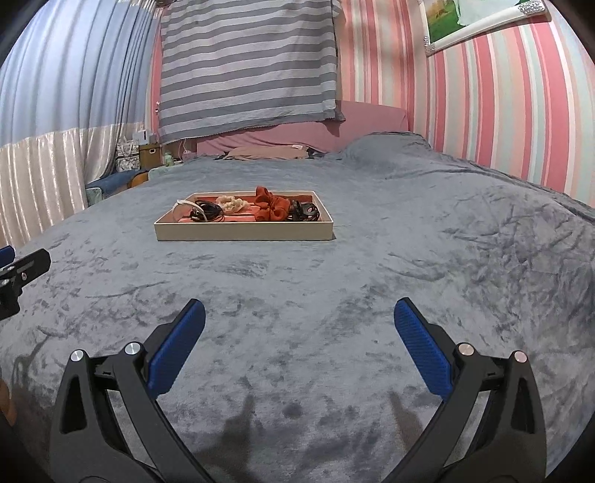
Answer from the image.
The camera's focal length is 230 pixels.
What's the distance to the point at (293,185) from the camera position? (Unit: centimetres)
81.8 centimetres.
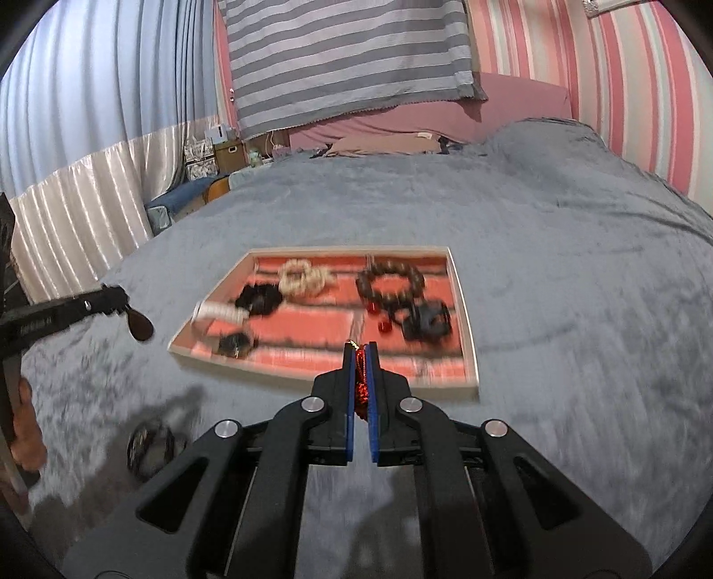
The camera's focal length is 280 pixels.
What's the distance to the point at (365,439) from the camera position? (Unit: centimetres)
20.3 centimetres.
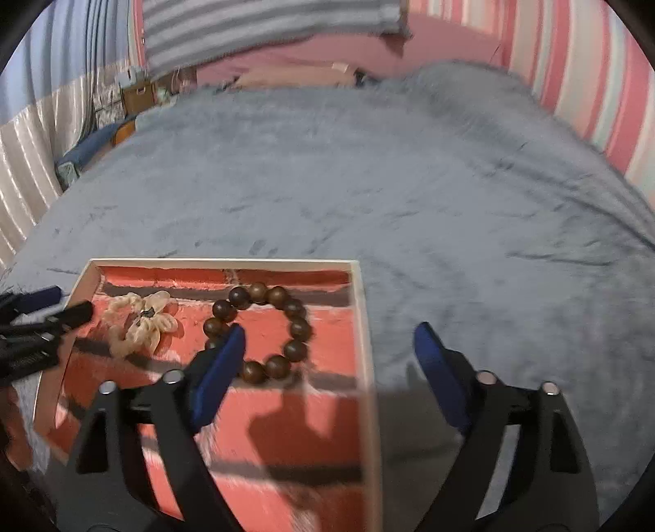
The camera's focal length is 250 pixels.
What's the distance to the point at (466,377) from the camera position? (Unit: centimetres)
7.4 centimetres.
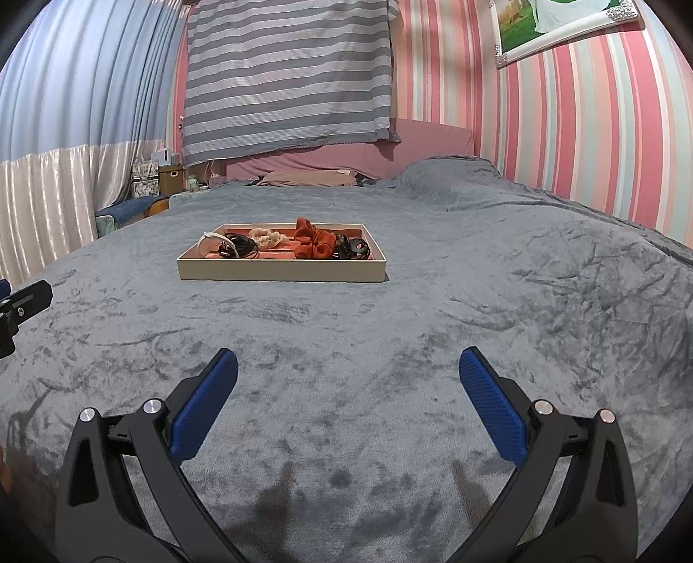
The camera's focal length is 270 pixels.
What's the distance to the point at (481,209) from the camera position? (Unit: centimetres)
69.9 centimetres.
